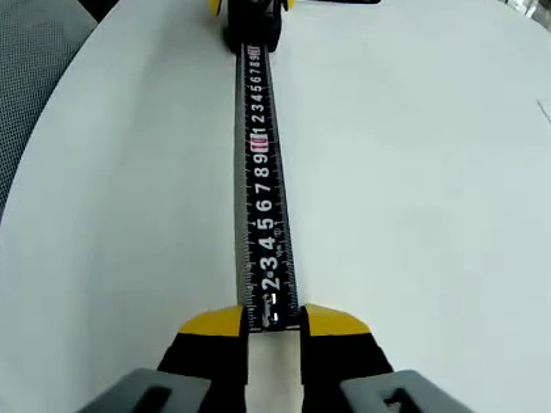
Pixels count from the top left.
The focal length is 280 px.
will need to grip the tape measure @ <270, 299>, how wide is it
About 1.0 inches across.
